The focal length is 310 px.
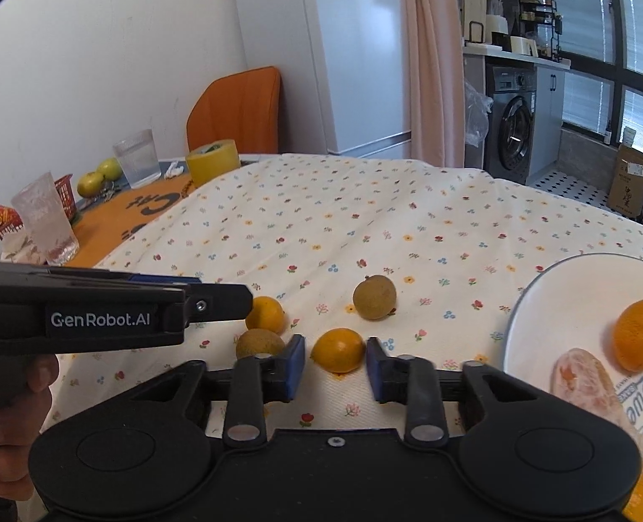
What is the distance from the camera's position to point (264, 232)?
11.47 inches

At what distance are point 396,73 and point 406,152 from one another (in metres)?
0.29

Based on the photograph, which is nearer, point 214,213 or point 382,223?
point 382,223

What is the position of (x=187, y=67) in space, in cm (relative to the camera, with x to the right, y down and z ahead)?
(-52.4, -74.5, 96.0)

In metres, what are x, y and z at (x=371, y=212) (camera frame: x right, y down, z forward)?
(0.047, -0.045, 0.290)

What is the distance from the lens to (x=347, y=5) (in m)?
0.66

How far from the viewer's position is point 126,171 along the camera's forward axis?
1.651 feet

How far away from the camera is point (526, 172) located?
1603 millimetres

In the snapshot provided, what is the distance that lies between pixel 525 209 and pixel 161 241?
363mm

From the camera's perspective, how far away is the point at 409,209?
0.876 feet

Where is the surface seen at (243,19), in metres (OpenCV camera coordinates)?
(-0.309, -0.920, 0.903)

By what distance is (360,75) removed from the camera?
0.80 meters

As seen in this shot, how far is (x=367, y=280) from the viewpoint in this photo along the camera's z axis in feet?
0.62

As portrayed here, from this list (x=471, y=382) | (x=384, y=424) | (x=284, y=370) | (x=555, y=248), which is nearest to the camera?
(x=471, y=382)

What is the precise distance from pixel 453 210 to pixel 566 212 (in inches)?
5.10

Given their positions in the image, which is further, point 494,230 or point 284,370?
point 494,230

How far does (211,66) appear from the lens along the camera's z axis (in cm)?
100.5

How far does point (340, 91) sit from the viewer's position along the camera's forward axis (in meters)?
0.79

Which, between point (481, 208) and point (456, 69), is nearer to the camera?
point (481, 208)

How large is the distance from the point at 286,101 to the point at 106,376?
0.98 metres

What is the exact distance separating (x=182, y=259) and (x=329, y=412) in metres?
0.20

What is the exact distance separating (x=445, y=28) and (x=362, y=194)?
93.1 cm

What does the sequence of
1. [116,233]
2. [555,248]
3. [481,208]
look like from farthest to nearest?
[116,233]
[481,208]
[555,248]
